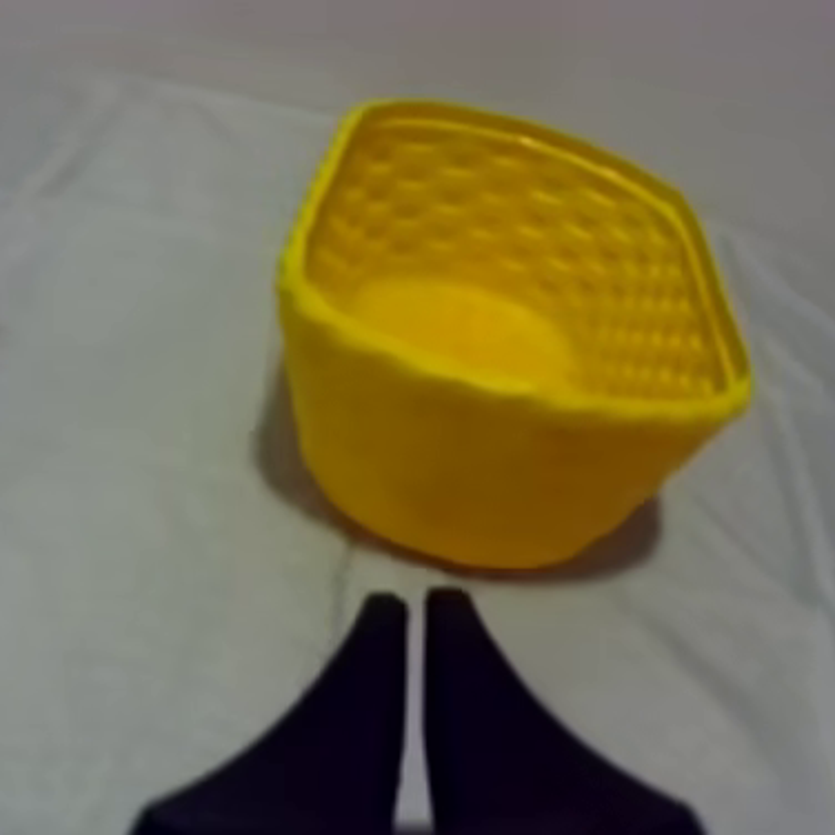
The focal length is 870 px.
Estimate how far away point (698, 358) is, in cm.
36.6
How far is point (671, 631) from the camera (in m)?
0.35
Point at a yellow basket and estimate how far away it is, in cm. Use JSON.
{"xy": [522, 416], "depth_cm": 27.4}
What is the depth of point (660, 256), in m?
0.43
